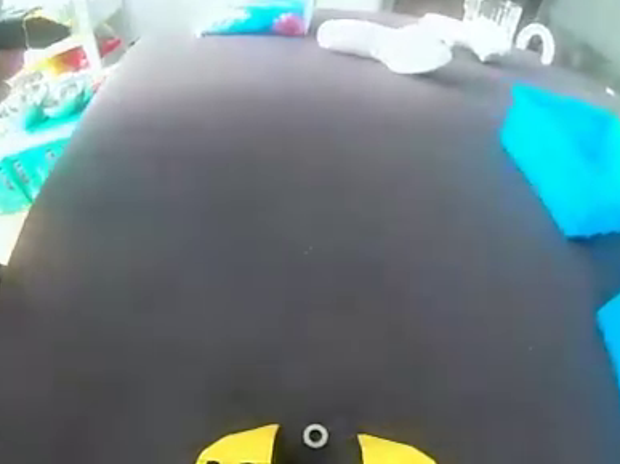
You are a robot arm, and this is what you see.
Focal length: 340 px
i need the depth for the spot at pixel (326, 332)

14.3 centimeters

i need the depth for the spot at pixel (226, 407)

12.1 centimeters

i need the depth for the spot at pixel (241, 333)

14.1 centimeters

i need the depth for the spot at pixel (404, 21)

42.4 centimeters

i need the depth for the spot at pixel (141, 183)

19.5 centimeters

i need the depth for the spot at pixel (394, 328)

14.5 centimeters

